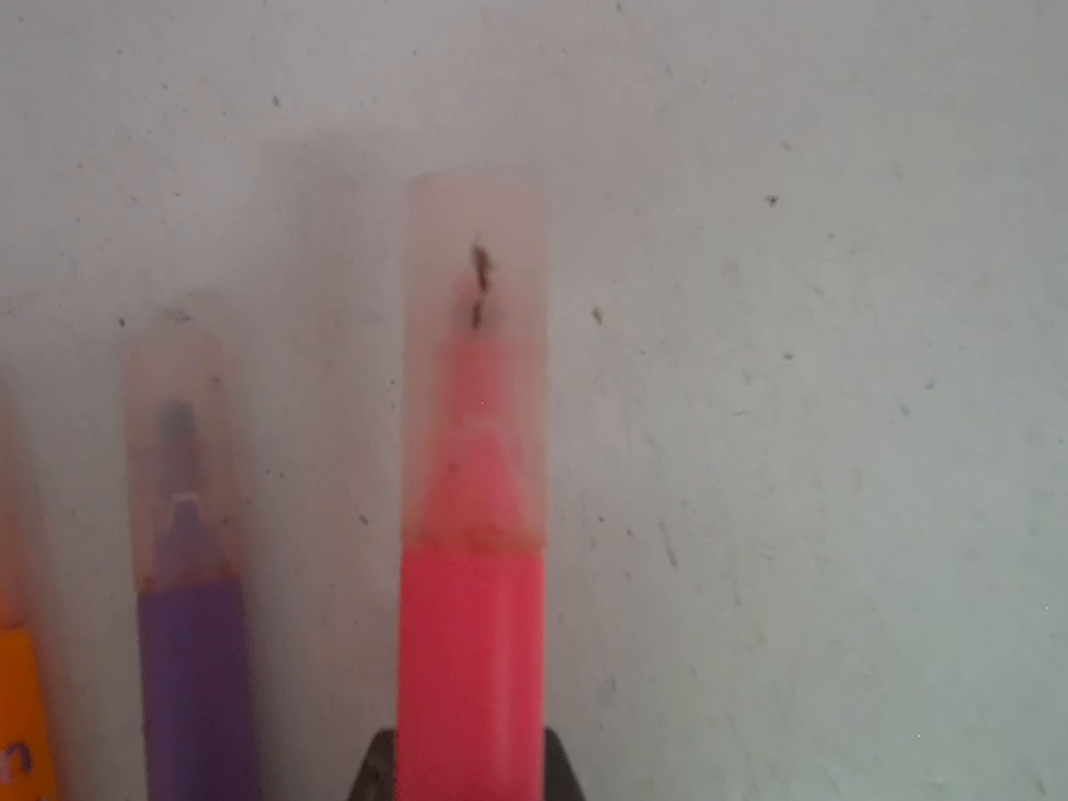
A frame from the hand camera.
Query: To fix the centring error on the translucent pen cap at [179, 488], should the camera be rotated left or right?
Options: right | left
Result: left
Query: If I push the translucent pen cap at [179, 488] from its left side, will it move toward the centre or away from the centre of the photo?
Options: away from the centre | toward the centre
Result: toward the centre
